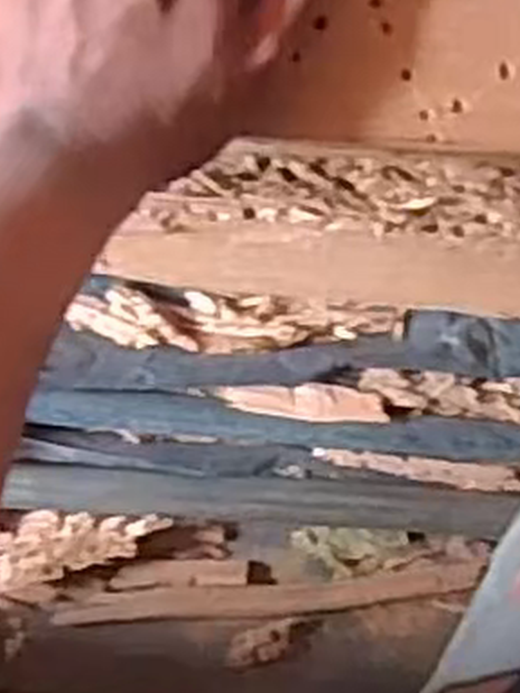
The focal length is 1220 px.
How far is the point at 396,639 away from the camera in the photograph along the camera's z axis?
66.4 cm

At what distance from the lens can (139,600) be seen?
0.637 metres

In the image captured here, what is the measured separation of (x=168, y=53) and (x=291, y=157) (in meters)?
0.182

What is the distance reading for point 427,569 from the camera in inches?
25.77

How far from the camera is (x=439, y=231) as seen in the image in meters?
0.581

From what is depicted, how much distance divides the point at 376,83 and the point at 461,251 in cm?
15.3

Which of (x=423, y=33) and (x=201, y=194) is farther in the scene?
(x=201, y=194)

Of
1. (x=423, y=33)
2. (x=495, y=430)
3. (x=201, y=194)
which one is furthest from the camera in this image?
(x=495, y=430)

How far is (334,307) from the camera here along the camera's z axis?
63.5 centimetres

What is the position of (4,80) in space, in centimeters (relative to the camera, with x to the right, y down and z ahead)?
(-8.5, -8.8, 40.3)

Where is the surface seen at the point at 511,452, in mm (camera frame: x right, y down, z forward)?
(131, 55, 635)

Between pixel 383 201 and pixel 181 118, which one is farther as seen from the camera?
pixel 383 201

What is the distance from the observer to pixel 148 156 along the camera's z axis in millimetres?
409

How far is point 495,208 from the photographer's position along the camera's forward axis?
586 millimetres

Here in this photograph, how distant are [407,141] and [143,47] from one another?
0.373ft

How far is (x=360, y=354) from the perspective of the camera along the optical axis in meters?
0.626

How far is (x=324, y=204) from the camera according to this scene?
574 mm

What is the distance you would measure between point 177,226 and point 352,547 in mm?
202

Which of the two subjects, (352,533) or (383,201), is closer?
(383,201)

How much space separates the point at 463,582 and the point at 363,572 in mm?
53

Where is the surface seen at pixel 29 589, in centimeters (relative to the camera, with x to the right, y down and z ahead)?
(-11.8, 12.4, 63.0)

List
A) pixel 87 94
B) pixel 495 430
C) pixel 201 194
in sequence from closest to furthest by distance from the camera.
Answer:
pixel 87 94
pixel 201 194
pixel 495 430

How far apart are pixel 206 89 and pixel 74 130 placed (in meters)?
0.052
